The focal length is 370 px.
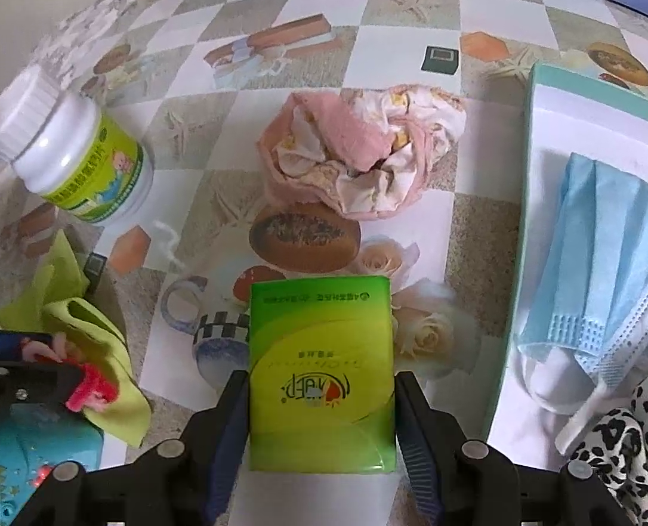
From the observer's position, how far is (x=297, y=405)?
102 mm

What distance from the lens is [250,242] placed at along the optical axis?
0.17 meters

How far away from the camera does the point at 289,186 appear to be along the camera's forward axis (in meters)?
0.15

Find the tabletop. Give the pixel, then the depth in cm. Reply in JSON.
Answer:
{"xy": [407, 12], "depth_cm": 20.2}

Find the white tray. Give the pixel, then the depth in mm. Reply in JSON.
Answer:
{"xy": [545, 119], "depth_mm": 151}

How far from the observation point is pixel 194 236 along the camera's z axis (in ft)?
0.59

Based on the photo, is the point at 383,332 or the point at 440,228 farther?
the point at 440,228

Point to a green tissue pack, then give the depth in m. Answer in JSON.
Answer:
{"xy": [321, 370], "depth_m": 0.105}

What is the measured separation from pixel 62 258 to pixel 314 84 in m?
0.19

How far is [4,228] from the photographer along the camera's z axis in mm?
239

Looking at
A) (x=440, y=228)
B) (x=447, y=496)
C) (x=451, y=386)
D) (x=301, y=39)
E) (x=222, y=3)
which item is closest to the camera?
(x=447, y=496)

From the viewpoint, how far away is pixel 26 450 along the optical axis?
0.332 feet

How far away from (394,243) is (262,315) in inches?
2.70

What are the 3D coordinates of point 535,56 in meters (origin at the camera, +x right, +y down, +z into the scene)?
(0.128, -0.127, 0.169)

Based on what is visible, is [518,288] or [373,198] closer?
[518,288]

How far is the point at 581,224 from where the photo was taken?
11.5cm

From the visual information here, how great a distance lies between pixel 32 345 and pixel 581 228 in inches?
9.92

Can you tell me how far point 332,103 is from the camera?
0.14 m

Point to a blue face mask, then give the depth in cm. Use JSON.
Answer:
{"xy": [610, 244], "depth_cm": 10.6}

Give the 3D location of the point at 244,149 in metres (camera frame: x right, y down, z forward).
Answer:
(-0.043, -0.062, 0.190)

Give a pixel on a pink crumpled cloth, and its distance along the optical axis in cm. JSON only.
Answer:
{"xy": [360, 149], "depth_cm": 13.7}

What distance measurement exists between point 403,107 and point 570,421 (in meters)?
0.14
